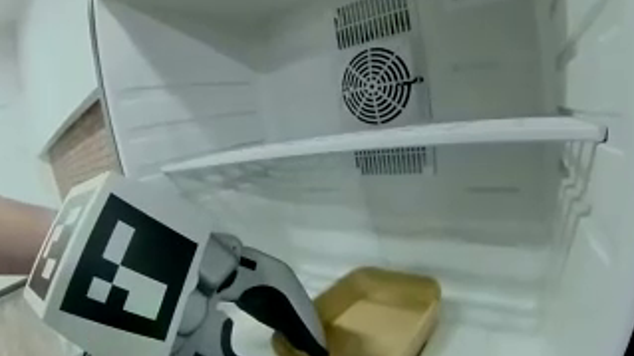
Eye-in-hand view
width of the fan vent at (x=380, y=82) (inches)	3
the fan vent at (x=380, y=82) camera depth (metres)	0.30
